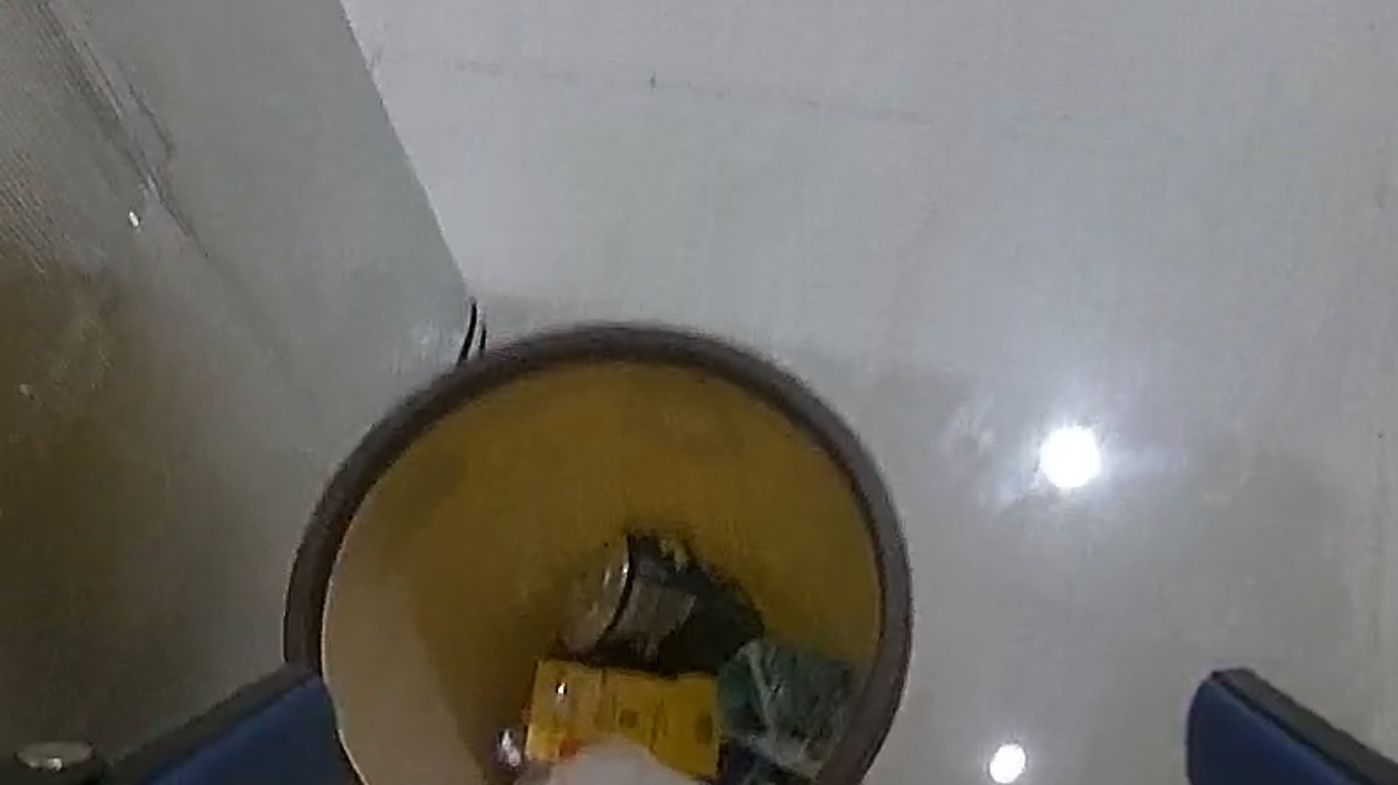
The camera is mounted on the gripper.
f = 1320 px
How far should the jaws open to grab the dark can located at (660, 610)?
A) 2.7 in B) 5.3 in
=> A) 2.7 in
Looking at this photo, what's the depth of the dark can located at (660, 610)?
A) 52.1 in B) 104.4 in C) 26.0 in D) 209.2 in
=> C) 26.0 in
